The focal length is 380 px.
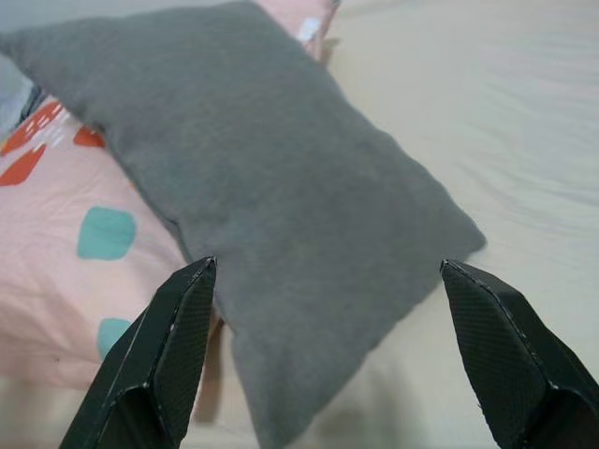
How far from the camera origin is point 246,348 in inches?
10.44

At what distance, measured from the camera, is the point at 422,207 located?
1.105ft

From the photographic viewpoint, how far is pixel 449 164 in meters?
0.51

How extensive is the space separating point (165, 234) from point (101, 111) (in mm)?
111

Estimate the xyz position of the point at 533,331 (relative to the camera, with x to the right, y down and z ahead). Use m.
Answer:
(0.047, 0.022, 0.076)

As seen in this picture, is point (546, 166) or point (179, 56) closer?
point (179, 56)

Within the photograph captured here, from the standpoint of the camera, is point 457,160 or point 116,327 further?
point 457,160

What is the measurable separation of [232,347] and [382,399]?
142 mm

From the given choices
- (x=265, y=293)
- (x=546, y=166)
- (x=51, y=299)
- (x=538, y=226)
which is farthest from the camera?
(x=546, y=166)

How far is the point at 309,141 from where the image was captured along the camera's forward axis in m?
0.31

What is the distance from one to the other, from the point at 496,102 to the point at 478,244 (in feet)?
1.00

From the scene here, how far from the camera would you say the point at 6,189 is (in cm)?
37.2

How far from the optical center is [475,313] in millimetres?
93

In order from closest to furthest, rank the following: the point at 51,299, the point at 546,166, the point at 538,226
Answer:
the point at 51,299 → the point at 538,226 → the point at 546,166

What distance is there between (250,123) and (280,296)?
5.43 inches

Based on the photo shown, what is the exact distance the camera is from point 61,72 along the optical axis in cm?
31.2

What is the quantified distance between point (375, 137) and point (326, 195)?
0.10m

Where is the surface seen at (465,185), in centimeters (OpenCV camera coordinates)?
(20.7, -4.5, 47.7)

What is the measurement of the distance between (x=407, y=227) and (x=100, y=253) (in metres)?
0.26

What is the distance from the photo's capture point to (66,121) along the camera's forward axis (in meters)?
0.43

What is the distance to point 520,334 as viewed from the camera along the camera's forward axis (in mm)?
76

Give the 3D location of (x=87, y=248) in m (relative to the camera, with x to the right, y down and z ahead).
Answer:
(-0.179, 0.023, 0.319)

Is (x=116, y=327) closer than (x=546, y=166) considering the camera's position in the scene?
Yes
